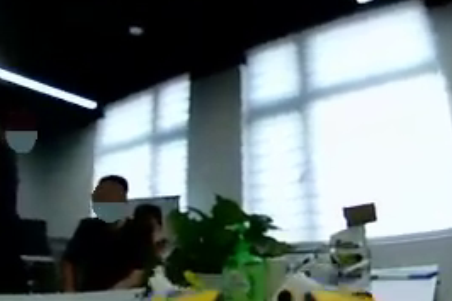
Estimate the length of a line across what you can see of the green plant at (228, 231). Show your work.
Actual size ≈ 30.4 cm
Edge pixels: (174, 248), (270, 218)
Size in the image = sqrt((270 - 174)^2 + (248 - 218)^2) = 101 px
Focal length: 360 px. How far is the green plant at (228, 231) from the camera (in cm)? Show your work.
Distance = focal length * actual size / size in the image = 360 * 30.4 / 101 = 108.4 cm
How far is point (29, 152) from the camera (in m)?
4.690
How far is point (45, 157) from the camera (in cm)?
489.7
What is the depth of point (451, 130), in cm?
221.0
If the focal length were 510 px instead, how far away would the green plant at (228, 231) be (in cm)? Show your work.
Distance = focal length * actual size / size in the image = 510 * 30.4 / 101 = 153.5 cm
